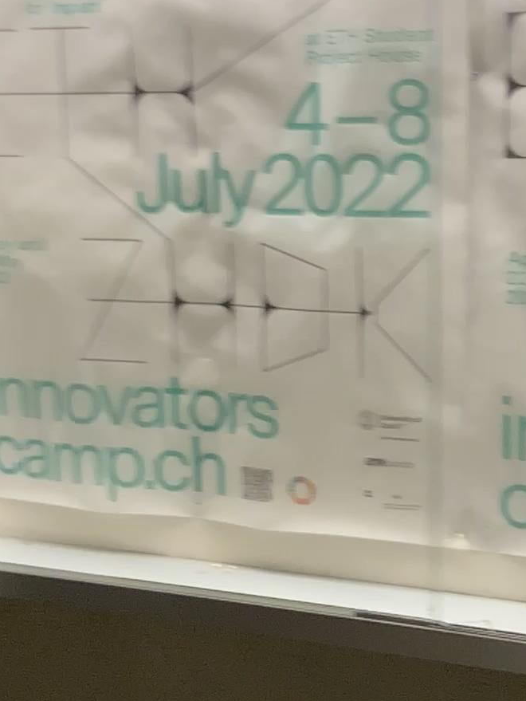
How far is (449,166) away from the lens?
186 cm

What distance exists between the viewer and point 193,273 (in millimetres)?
2070

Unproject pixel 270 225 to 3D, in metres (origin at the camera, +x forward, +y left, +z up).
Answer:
(2.00, -0.01, 0.20)

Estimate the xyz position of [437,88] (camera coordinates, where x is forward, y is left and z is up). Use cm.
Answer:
(185, -26, 38)

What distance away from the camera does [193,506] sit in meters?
2.16

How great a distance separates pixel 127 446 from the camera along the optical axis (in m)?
2.19

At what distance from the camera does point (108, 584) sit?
215 centimetres

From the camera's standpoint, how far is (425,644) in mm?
1950

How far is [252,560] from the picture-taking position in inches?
83.9

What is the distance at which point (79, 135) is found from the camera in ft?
6.90

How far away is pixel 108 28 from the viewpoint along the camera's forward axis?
80.5 inches

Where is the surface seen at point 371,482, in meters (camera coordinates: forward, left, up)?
(2.01, -0.17, -0.21)
